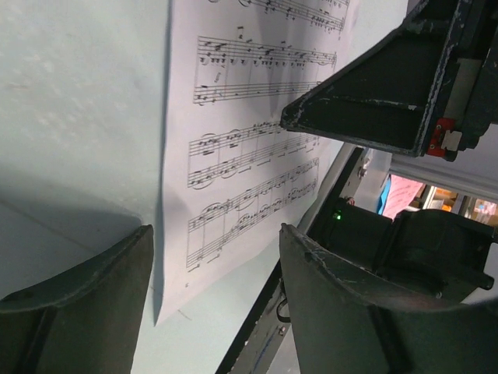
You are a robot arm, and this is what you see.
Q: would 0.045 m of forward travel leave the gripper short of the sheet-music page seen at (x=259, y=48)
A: yes
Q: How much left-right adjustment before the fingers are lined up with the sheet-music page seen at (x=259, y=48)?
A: Around 0.023 m right.
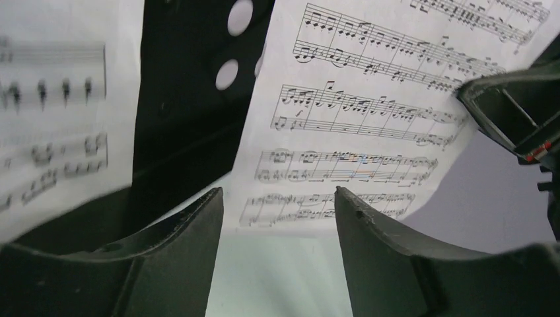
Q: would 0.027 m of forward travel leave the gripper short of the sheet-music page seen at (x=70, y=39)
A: no
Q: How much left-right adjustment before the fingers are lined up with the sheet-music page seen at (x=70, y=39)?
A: Around 0.073 m left.
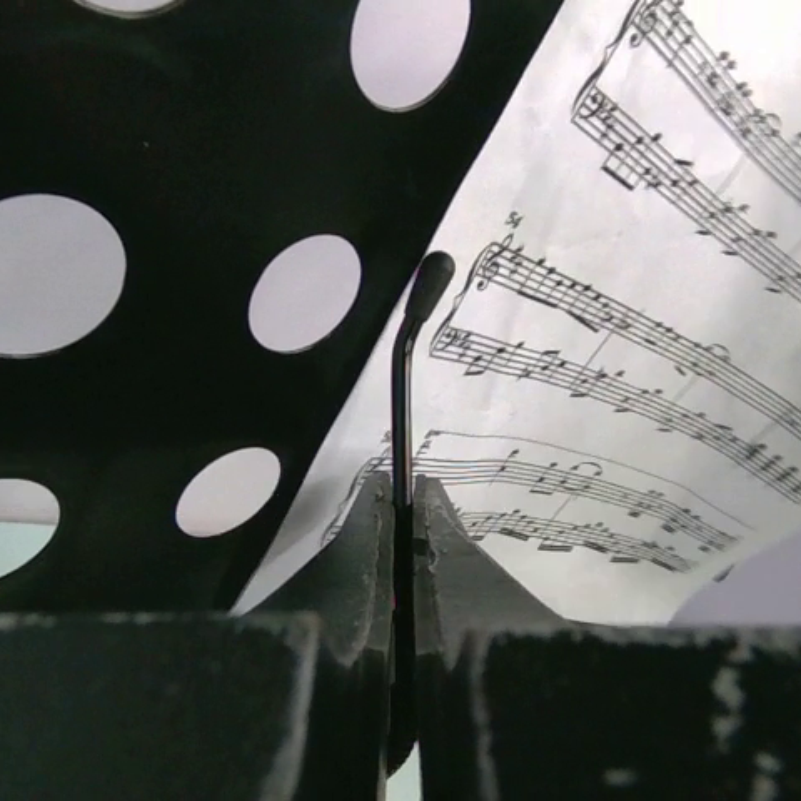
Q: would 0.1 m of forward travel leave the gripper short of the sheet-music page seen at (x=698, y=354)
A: no
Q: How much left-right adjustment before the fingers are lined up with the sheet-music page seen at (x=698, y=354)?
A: Around 0.077 m right.
